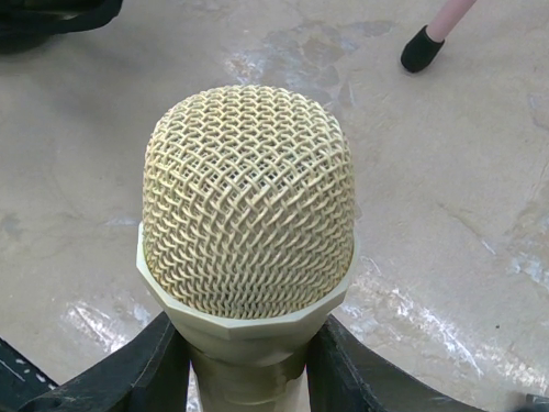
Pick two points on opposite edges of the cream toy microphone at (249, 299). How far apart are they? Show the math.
True span ≈ 3.7 cm
Edge pixels: (157, 299), (342, 299)
Span in pixels = 342 − 157 = 185 px
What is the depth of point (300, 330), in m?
0.10
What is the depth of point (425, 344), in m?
0.29
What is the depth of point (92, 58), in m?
0.38
